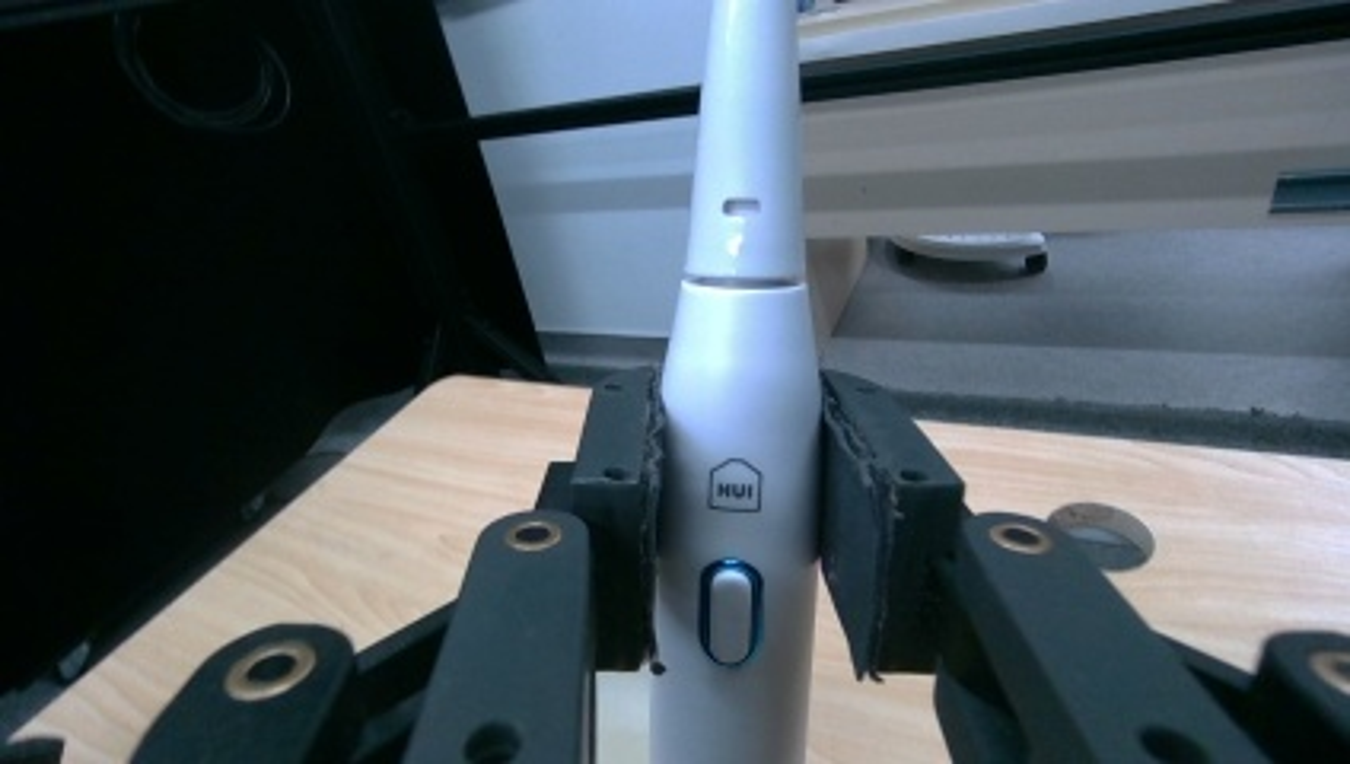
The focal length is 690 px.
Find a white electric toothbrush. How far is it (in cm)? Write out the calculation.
Pixel: (743, 374)
Edges: (663, 379), (816, 385)
Span in pixels = sqrt((816 - 663)^2 + (385 - 379)^2) = 153 px
True span ≈ 2.0 cm
Distance from the camera = focal length * true span / span in pixels = 690 * 2.0 / 153 = 9.0 cm
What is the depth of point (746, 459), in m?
0.089
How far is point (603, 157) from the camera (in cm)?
154.0
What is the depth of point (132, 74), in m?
1.055
